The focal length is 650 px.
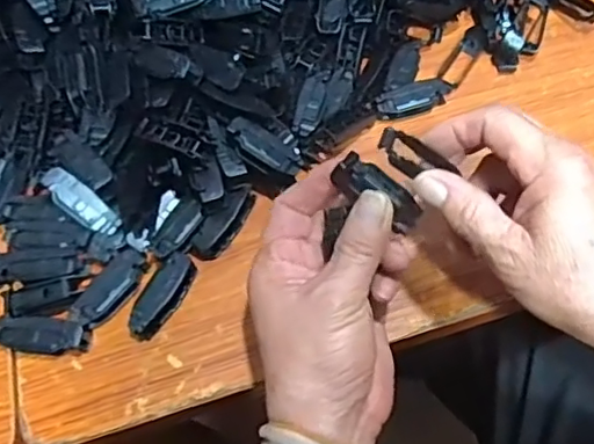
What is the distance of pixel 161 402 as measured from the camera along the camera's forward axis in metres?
0.380

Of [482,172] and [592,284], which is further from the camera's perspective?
[482,172]

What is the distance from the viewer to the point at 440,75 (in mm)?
441

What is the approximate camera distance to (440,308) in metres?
0.379

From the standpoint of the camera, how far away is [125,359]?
392mm

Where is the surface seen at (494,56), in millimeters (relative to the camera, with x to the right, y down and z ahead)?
(142, -119, 441)

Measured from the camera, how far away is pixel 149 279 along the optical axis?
40.3cm

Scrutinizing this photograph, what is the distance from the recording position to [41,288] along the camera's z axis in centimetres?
39.9

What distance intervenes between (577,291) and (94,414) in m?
0.264

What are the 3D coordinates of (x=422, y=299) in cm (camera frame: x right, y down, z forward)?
(7.6, 4.6, 38.5)

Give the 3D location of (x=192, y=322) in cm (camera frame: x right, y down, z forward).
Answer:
(-5.7, 5.7, 39.5)

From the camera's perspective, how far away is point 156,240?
405 millimetres

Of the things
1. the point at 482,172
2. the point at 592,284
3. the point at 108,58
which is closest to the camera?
the point at 592,284

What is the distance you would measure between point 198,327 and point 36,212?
122 mm

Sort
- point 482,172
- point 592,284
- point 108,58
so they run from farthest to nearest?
point 108,58, point 482,172, point 592,284

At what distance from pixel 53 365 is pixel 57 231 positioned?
7.6 cm

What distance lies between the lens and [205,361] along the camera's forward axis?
1.266 feet

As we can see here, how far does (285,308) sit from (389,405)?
73mm

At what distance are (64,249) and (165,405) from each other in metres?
0.108

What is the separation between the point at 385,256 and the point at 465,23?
22.2 centimetres

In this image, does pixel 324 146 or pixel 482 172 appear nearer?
pixel 482 172

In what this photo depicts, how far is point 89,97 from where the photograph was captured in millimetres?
397
